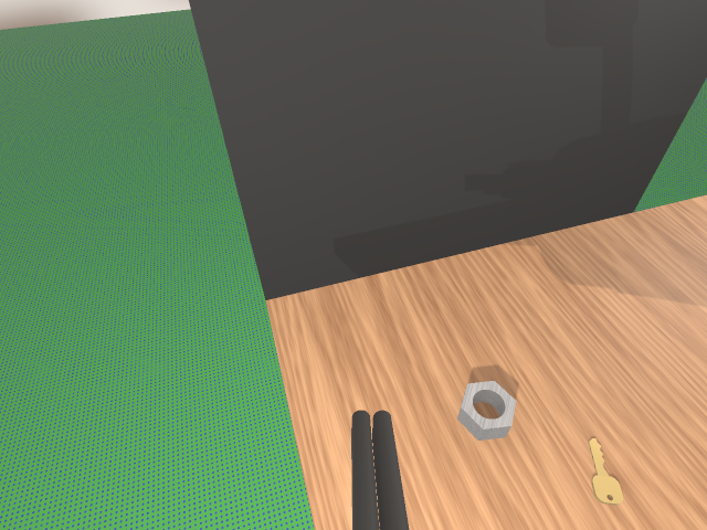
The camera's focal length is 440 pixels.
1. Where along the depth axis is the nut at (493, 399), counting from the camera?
The nut at (493, 399) sits about 35.6 cm away.
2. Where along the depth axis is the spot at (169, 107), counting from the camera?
The spot at (169, 107) sits about 251.9 cm away.
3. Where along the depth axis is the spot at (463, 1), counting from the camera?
The spot at (463, 1) sits about 63.1 cm away.
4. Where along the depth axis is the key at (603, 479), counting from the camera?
The key at (603, 479) sits about 31.7 cm away.
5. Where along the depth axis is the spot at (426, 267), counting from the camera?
The spot at (426, 267) sits about 47.7 cm away.
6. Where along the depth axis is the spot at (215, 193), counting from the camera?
The spot at (215, 193) sits about 191.0 cm away.
